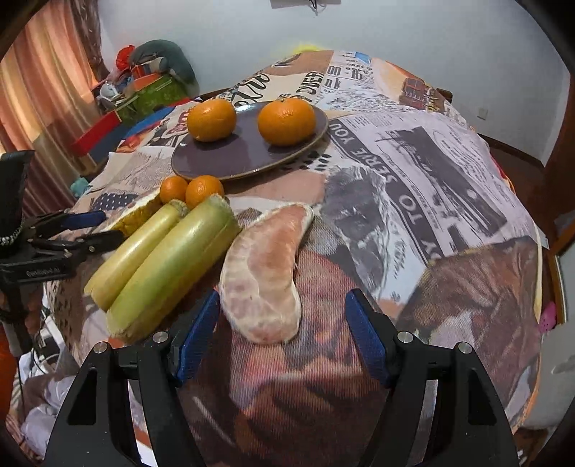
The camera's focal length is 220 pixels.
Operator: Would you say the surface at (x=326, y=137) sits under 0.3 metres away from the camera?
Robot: yes
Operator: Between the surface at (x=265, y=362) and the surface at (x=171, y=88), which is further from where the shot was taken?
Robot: the surface at (x=171, y=88)
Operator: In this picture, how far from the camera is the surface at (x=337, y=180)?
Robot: roughly 0.18 metres
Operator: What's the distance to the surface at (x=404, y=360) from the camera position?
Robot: roughly 0.06 metres
